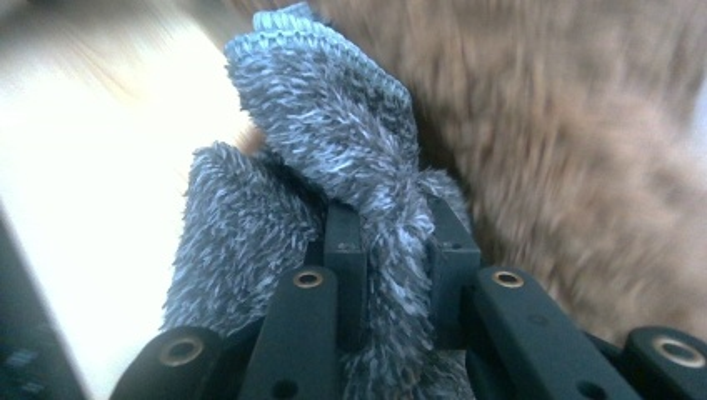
In this image, the depth of pixel x=386, y=122 is roughly 5 inches.
The sock at x=334, y=125 lies at roughly 4 inches from the camera.
Between pixel x=202, y=95 and pixel x=277, y=304, the greater distance from the camera belongs to pixel x=202, y=95.
Between pixel x=40, y=227 and pixel x=77, y=360, the object deeper in the scene is pixel x=40, y=227.
Of pixel x=259, y=217 and pixel x=27, y=142, the lower depth value goes to pixel x=259, y=217.
A straight line from pixel x=40, y=227 to the sock at x=334, y=125 would be 8 inches long.
